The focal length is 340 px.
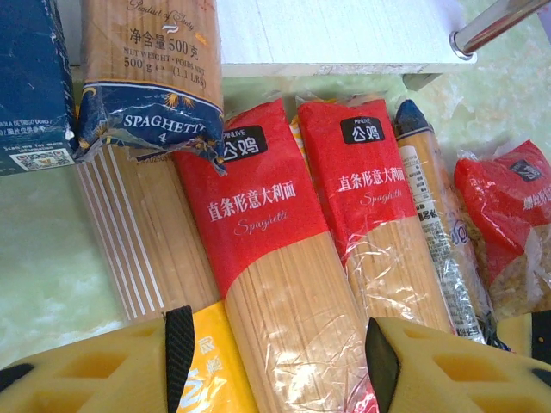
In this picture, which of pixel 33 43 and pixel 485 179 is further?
pixel 485 179

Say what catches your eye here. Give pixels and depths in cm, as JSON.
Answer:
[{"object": "shiny shelf leg", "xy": [499, 21], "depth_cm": 29.1}]

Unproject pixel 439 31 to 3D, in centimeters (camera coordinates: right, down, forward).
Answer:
(15.6, -16.7, 31.9)

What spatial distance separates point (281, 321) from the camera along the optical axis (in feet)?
0.691

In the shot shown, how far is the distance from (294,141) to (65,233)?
6.47 inches

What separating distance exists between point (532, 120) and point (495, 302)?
30.3cm

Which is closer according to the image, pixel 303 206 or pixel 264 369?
pixel 264 369

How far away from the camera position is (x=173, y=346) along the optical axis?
0.080 metres

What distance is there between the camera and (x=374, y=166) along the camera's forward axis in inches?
10.30

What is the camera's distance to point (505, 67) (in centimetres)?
47.3

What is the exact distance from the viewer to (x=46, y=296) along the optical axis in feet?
0.671

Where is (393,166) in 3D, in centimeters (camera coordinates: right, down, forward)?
(9.5, -3.2, 27.0)

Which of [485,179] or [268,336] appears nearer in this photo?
[268,336]

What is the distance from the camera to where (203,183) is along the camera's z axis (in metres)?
0.218

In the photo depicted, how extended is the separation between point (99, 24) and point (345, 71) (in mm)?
179

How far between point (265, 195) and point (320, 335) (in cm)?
9.7

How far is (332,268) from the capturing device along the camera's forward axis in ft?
0.766

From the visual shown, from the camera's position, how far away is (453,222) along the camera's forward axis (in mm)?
306
